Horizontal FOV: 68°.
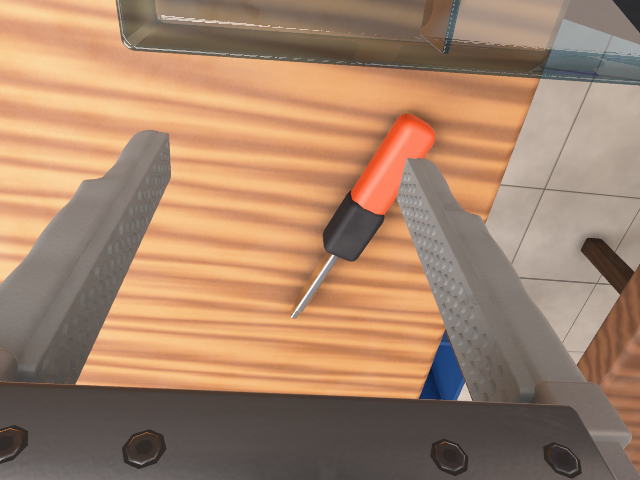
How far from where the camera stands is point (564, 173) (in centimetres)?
123.9

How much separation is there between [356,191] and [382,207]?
23mm

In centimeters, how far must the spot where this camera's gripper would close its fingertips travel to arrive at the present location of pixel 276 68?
17.3

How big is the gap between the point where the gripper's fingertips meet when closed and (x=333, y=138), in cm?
18.4

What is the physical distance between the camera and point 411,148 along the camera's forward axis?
322mm

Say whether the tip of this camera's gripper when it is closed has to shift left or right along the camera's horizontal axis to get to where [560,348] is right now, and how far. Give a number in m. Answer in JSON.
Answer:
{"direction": "right", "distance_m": 0.059}

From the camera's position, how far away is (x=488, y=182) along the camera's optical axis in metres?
0.370

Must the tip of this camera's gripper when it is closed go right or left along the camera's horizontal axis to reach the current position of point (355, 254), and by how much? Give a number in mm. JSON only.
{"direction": "right", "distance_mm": 39}

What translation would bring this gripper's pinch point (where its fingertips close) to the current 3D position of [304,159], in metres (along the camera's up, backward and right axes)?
(0.034, -0.184, -0.001)

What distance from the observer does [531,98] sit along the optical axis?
0.335 metres

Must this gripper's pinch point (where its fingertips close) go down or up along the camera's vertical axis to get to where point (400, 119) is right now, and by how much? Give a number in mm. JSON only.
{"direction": "up", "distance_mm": 58}

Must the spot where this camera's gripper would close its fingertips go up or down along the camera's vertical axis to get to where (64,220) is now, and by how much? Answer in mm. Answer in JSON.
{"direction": "down", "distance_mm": 21}

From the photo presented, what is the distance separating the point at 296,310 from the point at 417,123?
0.187 meters

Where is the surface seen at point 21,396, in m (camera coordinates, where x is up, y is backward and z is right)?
(-0.019, -0.058, -0.037)

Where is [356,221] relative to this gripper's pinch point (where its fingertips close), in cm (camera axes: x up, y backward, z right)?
(-1.2, -18.4, 3.8)

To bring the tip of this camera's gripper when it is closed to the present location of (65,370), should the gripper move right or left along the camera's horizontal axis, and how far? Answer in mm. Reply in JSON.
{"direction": "left", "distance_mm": 35}

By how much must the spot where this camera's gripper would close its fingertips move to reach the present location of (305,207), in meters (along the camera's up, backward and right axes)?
(0.000, -0.207, -0.001)

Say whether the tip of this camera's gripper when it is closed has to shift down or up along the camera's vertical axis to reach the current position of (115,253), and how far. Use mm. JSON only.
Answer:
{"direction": "down", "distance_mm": 29}

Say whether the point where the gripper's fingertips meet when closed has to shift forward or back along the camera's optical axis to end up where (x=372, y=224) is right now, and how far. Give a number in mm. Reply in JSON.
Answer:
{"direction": "forward", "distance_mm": 186}
